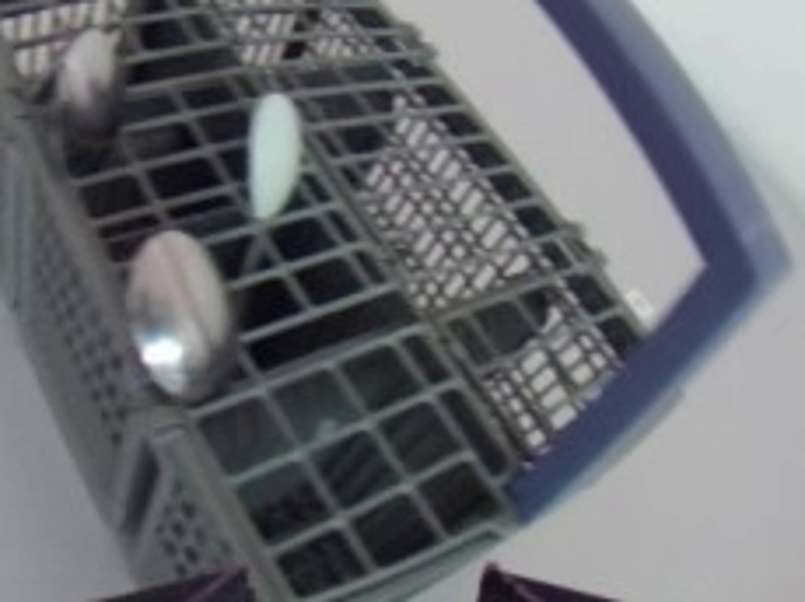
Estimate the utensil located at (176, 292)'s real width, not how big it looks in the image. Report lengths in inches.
I'd put it at 0.9 inches.
